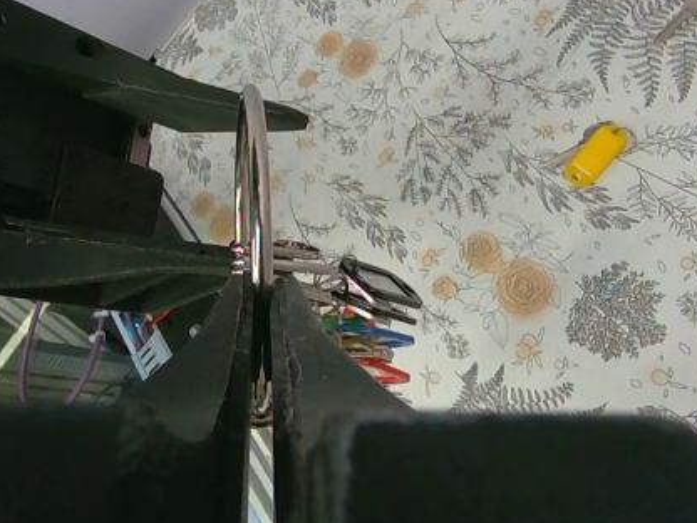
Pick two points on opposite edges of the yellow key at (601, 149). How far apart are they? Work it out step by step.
Real size ≈ 4.9 cm
Opposite edges: (572, 182), (621, 127)
Size in the image = √((621 − 572)² + (182 − 127)²) = 74 px
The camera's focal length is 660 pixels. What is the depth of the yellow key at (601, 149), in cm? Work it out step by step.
Depth = focal length × real size ÷ size in the image = 660 × 4.9 ÷ 74 = 43.7 cm
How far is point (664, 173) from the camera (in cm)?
42.4
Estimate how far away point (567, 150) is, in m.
0.466
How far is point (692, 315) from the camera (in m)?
0.392
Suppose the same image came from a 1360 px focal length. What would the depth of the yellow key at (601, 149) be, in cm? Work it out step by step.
Depth = focal length × real size ÷ size in the image = 1360 × 4.9 ÷ 74 = 90.1 cm
